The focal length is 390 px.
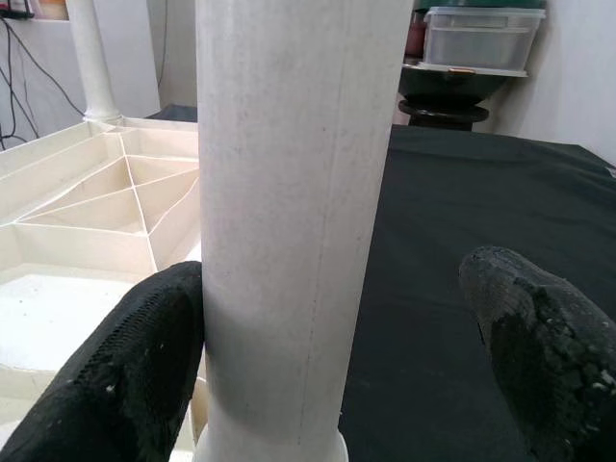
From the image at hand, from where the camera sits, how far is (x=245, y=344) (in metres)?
0.082

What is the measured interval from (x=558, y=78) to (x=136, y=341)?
3.579ft

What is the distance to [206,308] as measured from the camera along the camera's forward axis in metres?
0.083

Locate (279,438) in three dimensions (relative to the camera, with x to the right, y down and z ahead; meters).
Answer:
(-0.007, 0.050, 0.092)

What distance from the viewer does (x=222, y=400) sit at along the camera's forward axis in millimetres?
92

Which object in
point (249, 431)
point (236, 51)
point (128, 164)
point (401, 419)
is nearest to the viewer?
point (236, 51)

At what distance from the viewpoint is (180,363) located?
0.075m

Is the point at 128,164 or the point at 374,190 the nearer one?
the point at 374,190

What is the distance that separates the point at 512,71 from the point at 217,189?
47.26 inches

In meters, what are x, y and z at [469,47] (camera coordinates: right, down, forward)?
(0.443, -0.499, 1.065)

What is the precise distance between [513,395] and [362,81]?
6.5 cm

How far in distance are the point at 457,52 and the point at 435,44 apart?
0.065m

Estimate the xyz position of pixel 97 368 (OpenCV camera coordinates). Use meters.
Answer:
(-0.033, 0.022, 0.059)

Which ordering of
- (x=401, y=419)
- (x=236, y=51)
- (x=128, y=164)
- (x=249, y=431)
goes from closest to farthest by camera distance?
(x=236, y=51)
(x=249, y=431)
(x=401, y=419)
(x=128, y=164)

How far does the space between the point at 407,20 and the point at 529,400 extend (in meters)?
0.069

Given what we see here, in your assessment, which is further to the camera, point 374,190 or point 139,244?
point 139,244

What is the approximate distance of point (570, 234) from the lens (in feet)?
1.398

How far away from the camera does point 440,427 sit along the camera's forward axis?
0.678 feet

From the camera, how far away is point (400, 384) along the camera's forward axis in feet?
0.747

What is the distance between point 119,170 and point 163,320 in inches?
13.63

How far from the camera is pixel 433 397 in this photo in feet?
0.725

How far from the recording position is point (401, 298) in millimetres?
295

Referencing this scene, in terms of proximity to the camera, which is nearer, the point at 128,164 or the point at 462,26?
the point at 128,164
